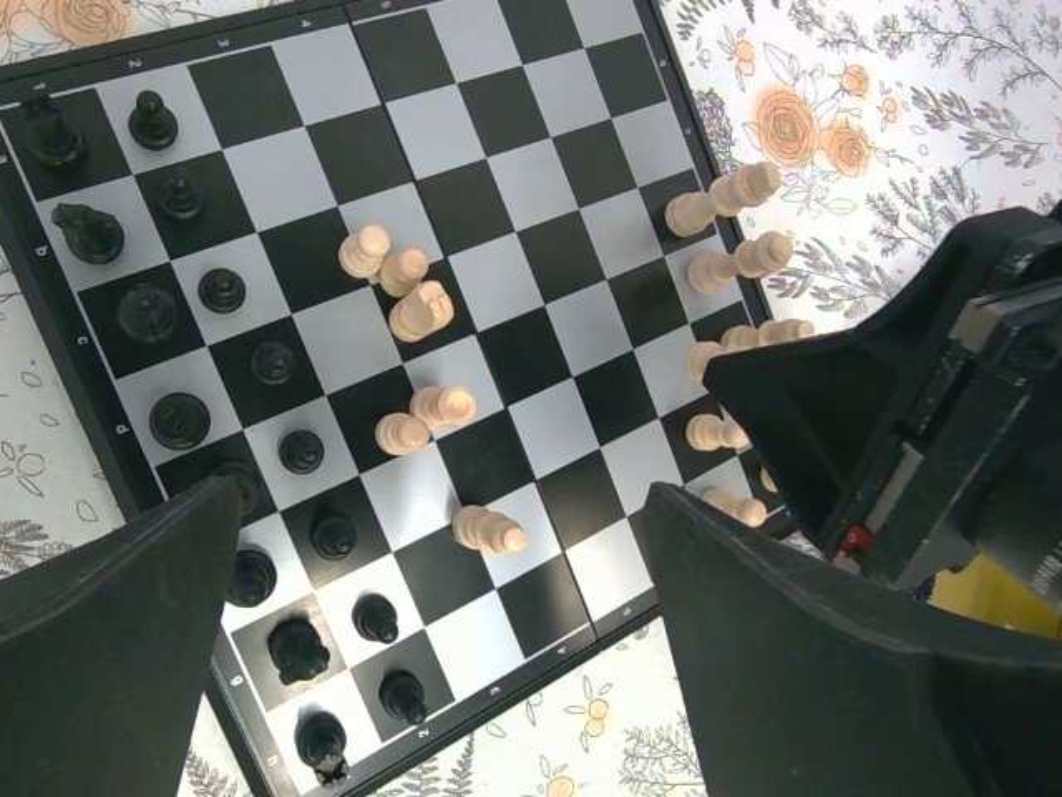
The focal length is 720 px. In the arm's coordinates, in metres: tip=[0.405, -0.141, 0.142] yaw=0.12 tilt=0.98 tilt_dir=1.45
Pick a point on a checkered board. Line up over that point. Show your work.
Checkered board: at (473, 123)
Where the gripper would land: (339, 479)
Offset right in the image ≈ 0.051 m
Offset up in the image ≈ 0.141 m
Image right, in the arm's axes = (cos(yaw), sin(yaw)) = (cos(0.12), sin(0.12)) = (0.993, 0.120)
Image up, in the arm's axes = (-sin(yaw), cos(yaw)) = (-0.120, 0.993)
Move = offset right * image right + offset up * image up = 0.051 * (0.993, 0.120) + 0.141 * (-0.120, 0.993) = (0.034, 0.146) m
Target = tip + move = (0.405, -0.141) + (0.034, 0.146) = (0.439, 0.005) m
Length of the move = sqrt(0.034^2 + 0.146^2) = 0.150 m
Already lined up (within 0.02 m)? 0.150 >= 0.02, so no
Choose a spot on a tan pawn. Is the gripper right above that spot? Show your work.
Tan pawn: at (365, 248)
Where the gripper would land: (339, 479)
Offset right in the image ≈ 0.004 m
Offset up in the image ≈ 0.079 m
Image right, in the arm's axes = (cos(yaw), sin(yaw)) = (cos(0.12), sin(0.12)) = (0.993, 0.120)
Image up, in the arm's axes = (-sin(yaw), cos(yaw)) = (-0.120, 0.993)
Move = offset right * image right + offset up * image up = 0.004 * (0.993, 0.120) + 0.079 * (-0.120, 0.993) = (-0.006, 0.079) m
Target = tip + move = (0.405, -0.141) + (-0.006, 0.079) = (0.399, -0.062) m
Length of the move = sqrt((-0.006)^2 + 0.079^2) = 0.079 m
Lined up (within 0.02 m)? 0.079 >= 0.02, so no
